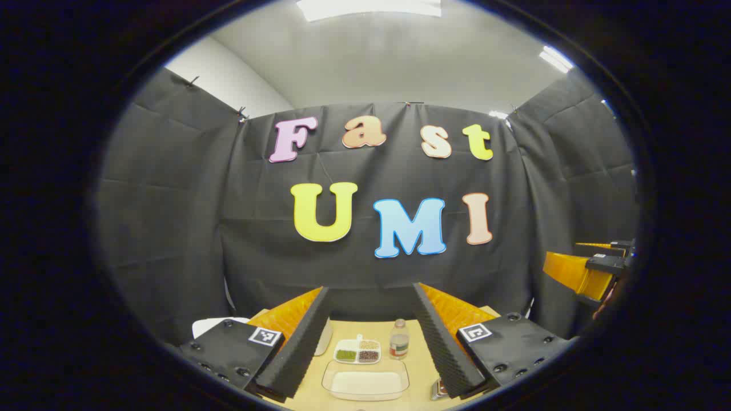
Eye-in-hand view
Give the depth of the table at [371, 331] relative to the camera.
65.0 centimetres.
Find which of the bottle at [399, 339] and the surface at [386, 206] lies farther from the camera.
The surface at [386, 206].
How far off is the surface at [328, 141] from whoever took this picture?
95.6 centimetres.
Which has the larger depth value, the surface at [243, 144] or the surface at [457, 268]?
The surface at [243, 144].
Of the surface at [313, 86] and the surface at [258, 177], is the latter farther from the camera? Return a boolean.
False
